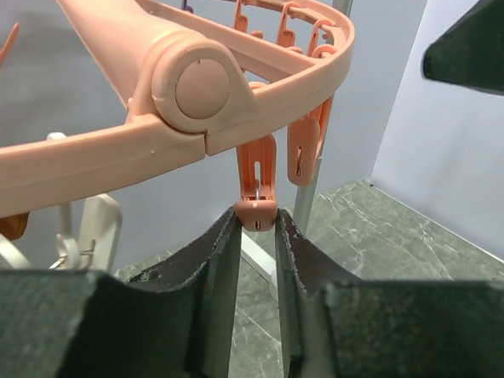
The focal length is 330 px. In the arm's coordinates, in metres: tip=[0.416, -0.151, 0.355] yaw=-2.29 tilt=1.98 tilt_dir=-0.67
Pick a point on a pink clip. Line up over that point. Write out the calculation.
Pink clip: at (256, 178)
Spot straight below the gripper: (257, 215)
Offset right in the picture ≈ -0.002 m
Offset up in the picture ≈ 0.002 m
Picture right, in the arm's axes = (cos(yaw), sin(yaw)) = (cos(-2.29), sin(-2.29)) = (-0.659, -0.752)
Picture up, in the arm's axes = (-sin(yaw), cos(yaw)) = (0.752, -0.659)
Move = offset right × picture right + offset up × picture up = -0.002 × (-0.659, -0.752) + 0.002 × (0.752, -0.659) = (0.003, 0.000) m
Target = tip + move = (0.416, -0.151) + (0.003, 0.000) = (0.419, -0.151) m
Distance to move = √(0.003² + 0.000²) = 0.003 m
Lined up before moving (within 0.02 m)? 0.003 < 0.02, so yes
